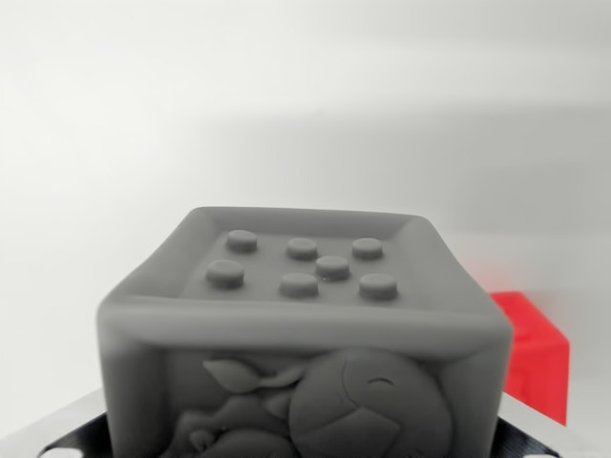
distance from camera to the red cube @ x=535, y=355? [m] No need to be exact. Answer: Roughly 0.21 m from the viewpoint.
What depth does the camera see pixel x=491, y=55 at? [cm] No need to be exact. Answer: The depth is 22 cm.
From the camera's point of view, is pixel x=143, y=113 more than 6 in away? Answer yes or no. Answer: Yes.
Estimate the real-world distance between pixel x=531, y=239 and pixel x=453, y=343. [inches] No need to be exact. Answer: About 8 in apart.
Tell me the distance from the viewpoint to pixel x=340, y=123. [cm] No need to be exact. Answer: Depth: 23 cm.
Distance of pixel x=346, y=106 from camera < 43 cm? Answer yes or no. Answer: Yes.
